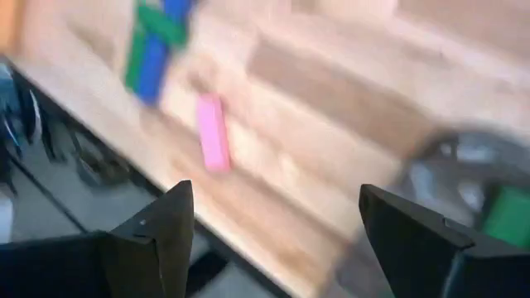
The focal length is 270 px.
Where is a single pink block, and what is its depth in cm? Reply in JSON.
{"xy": [214, 132], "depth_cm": 28.5}
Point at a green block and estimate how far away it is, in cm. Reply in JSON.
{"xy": [506, 217], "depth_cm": 19.6}
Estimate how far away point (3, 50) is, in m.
0.441
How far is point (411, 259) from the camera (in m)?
0.074
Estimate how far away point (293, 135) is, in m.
0.263
